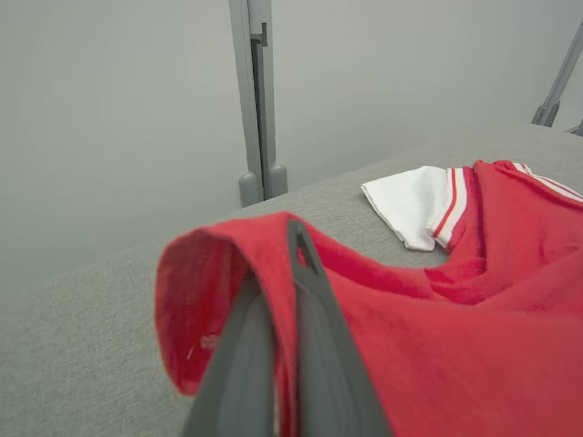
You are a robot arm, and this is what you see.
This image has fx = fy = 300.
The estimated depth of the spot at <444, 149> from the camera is 42.6 cm.
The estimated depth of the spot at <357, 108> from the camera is 63.4 cm.
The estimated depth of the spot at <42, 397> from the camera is 17.1 cm.
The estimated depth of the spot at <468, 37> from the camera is 66.6 cm.
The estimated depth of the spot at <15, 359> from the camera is 19.2 cm.
